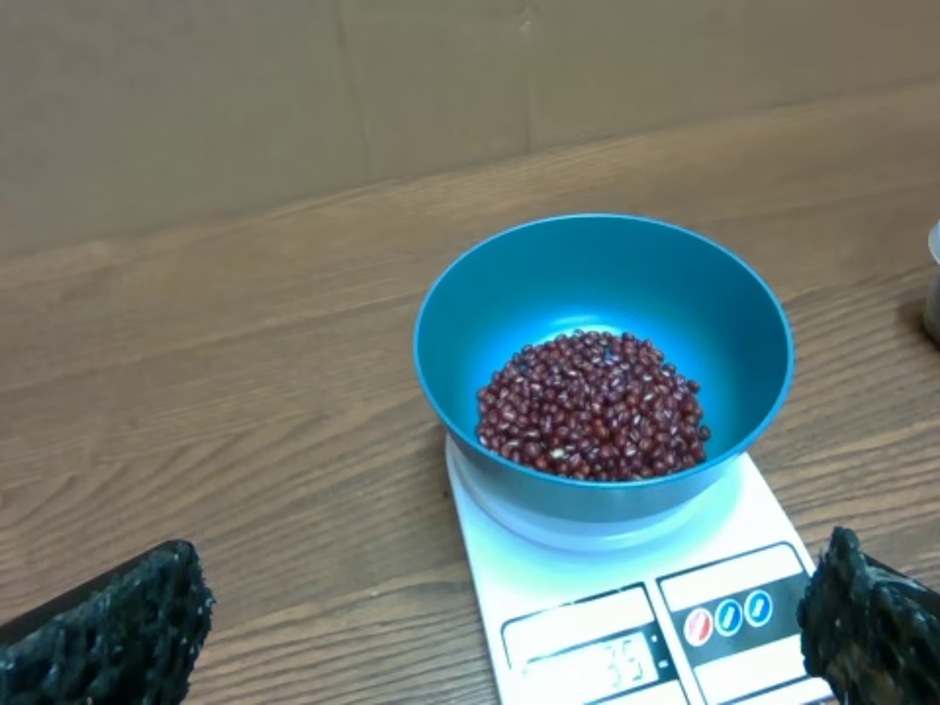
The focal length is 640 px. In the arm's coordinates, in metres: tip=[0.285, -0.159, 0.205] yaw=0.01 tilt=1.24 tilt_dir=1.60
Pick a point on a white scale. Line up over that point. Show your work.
White scale: at (641, 610)
Spot straight below the gripper: below the picture
Error right in the picture ≈ 0.051 m
Error up in the picture ≈ 0.075 m
Picture right, in the arm's axes = (cos(yaw), sin(yaw)) = (cos(0.01), sin(0.01)) = (1.000, 0.010)
Picture up, in the arm's axes = (-sin(yaw), cos(yaw)) = (-0.010, 1.000)
Move = error right × picture right + error up × picture up = 0.051 × (1.000, 0.010) + 0.075 × (-0.010, 1.000) = (0.050, 0.076) m
Goal = tip + move = (0.285, -0.159) + (0.050, 0.076) = (0.335, -0.083) m
Distance to move = √(0.050² + 0.076²) = 0.091 m
Lined up already (within 0.02 m)? 0.091 ≥ 0.02, so no
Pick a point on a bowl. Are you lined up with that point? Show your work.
Bowl: at (592, 271)
Spot straight below the gripper: below the picture
Error right in the picture ≈ 0.037 m
Error up in the picture ≈ 0.244 m
Picture right, in the arm's axes = (cos(yaw), sin(yaw)) = (cos(0.01), sin(0.01)) = (1.000, 0.010)
Picture up, in the arm's axes = (-sin(yaw), cos(yaw)) = (-0.010, 1.000)
Move = error right × picture right + error up × picture up = 0.037 × (1.000, 0.010) + 0.244 × (-0.010, 1.000) = (0.035, 0.244) m
Goal = tip + move = (0.285, -0.159) + (0.035, 0.244) = (0.320, 0.085) m
Distance to move = √(0.035² + 0.244²) = 0.246 m
Lined up (within 0.02 m)? 0.246 ≥ 0.02, so no
